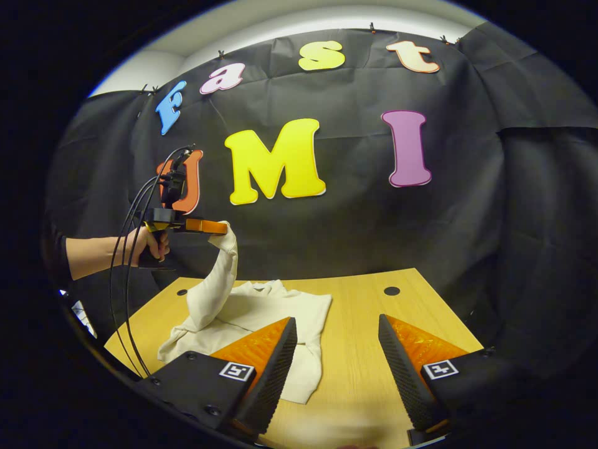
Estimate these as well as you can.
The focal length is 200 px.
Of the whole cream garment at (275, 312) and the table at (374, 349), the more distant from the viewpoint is the whole cream garment.
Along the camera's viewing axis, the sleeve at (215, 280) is 44.5 cm out.
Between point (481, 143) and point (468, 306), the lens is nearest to point (481, 143).
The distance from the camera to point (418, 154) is 53.8 cm.
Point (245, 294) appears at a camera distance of 70.0 cm.
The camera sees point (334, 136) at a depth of 59.2 cm.
